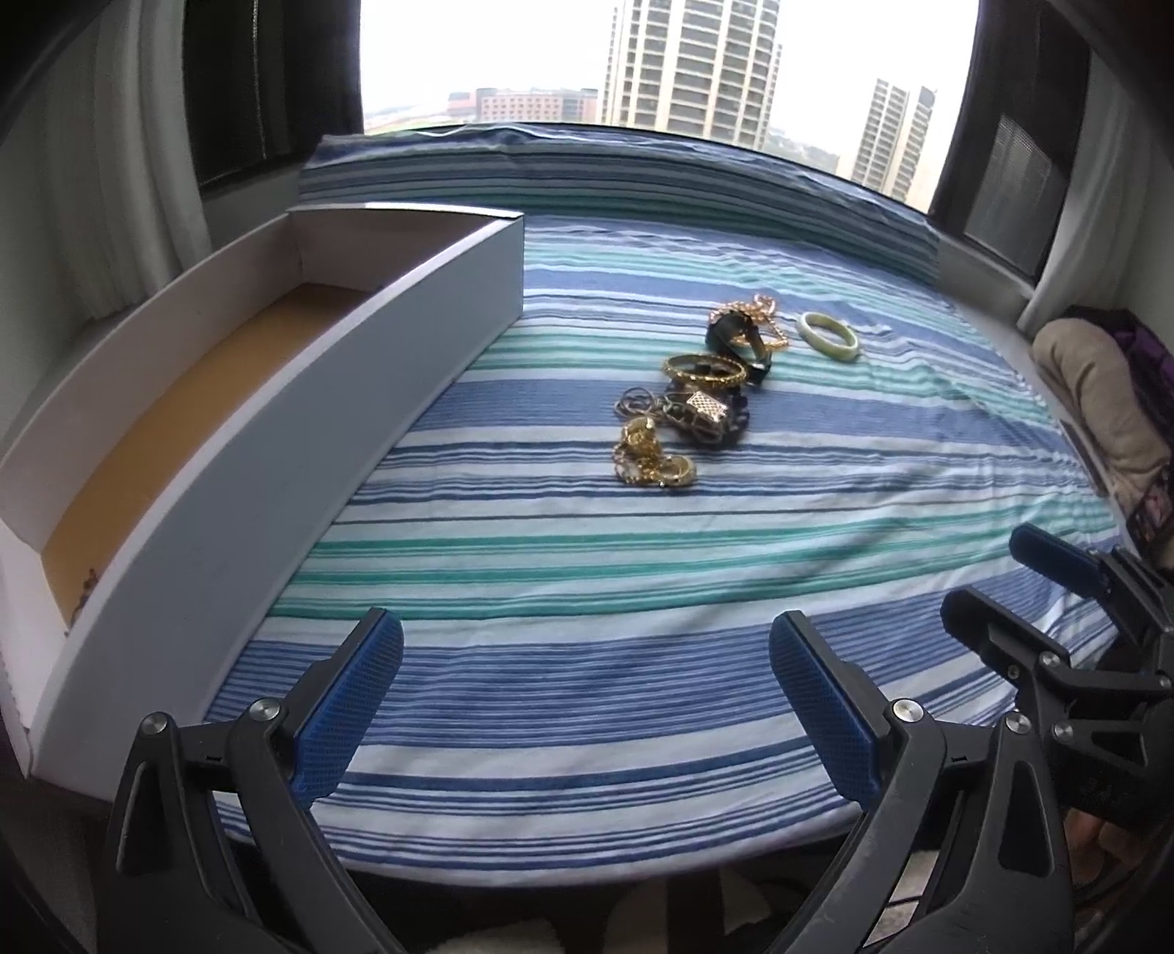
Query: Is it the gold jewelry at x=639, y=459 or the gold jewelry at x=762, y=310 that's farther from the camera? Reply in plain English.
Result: I think the gold jewelry at x=762, y=310.
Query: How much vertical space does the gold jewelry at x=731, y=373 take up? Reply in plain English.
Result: It stands 0.024 m high.
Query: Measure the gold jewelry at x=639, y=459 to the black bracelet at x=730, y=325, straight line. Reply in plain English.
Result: About 0.184 m, straight-line.
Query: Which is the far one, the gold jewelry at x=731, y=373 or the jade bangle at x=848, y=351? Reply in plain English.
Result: The jade bangle is farther.
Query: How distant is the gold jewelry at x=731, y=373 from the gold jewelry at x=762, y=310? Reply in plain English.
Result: Looks like 0.178 m.
